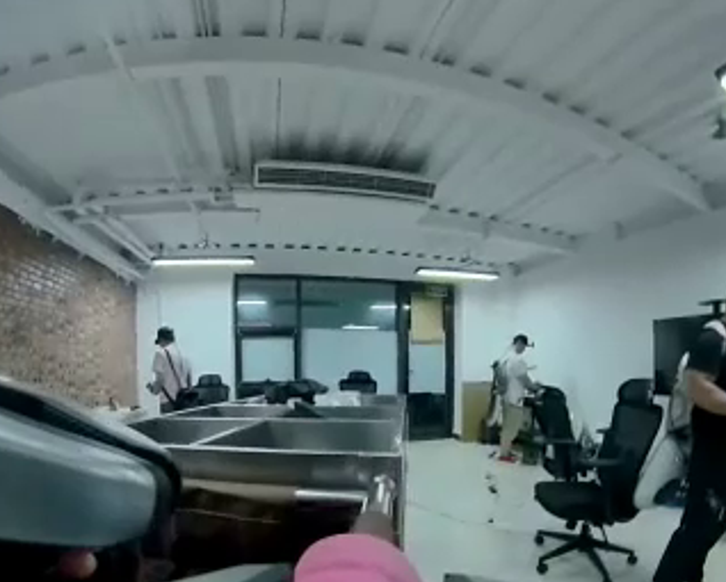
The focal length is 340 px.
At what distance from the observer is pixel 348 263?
15.451 feet

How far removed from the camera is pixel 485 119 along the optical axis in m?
2.552

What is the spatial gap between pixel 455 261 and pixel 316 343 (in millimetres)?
2256

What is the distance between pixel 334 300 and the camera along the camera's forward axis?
4.720 m

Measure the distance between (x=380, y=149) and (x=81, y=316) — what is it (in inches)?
140.55

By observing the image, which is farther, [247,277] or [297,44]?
[247,277]

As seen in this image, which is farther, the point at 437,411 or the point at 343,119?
the point at 437,411

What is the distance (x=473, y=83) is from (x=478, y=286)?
331.8cm

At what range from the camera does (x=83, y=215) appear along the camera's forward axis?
310.4 cm

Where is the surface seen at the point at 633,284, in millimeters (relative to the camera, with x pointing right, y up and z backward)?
(2908, 182, -3191)

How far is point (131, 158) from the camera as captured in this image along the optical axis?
8.675 feet

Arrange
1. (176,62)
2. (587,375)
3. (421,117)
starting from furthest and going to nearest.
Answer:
(587,375) → (421,117) → (176,62)

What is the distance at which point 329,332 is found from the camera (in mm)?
4615

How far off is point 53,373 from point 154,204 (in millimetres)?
1955

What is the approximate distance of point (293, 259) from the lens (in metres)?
4.614

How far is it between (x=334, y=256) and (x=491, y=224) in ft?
6.733

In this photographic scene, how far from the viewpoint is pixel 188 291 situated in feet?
14.663

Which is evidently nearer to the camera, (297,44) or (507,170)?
(297,44)

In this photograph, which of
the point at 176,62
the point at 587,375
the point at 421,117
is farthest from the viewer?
the point at 587,375

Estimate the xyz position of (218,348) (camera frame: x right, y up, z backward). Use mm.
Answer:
(-1937, -713, -4360)

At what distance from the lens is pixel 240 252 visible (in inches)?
176.44

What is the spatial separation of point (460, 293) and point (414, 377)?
1.393 m

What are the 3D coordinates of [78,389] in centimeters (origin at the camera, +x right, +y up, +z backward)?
(-303.3, -91.4, -295.1)
